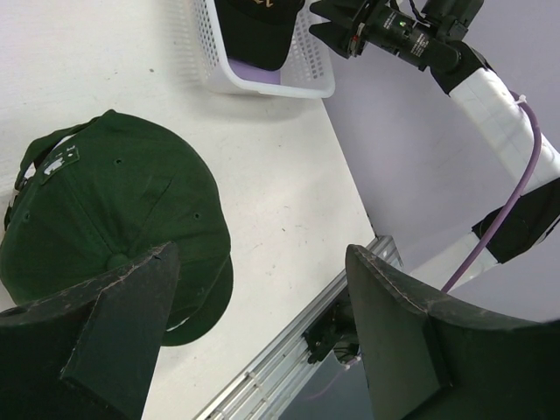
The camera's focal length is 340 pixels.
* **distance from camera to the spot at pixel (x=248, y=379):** 56cm
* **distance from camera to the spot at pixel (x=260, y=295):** 60cm
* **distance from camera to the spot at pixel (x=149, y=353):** 11cm
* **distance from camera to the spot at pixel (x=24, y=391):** 6cm
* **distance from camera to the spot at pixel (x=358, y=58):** 76cm
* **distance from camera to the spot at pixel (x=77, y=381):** 7cm
